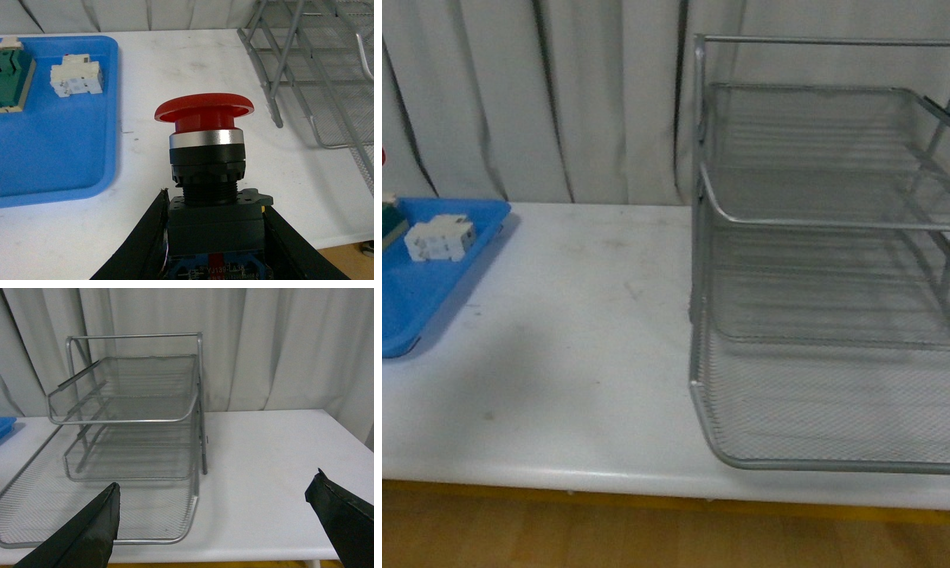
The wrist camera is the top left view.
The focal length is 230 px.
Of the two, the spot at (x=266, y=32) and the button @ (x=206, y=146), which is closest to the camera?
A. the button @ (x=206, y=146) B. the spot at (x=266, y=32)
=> A.
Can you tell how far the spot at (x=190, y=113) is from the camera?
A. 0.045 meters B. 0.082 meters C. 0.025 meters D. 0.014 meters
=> B.
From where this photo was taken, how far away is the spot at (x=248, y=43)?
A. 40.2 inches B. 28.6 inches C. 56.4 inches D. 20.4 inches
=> D.
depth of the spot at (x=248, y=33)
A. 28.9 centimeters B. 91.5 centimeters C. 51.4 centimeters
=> C.
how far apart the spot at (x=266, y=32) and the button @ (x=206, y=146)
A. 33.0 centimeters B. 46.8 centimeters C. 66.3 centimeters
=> B.
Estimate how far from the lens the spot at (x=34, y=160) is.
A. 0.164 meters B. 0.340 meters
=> B.
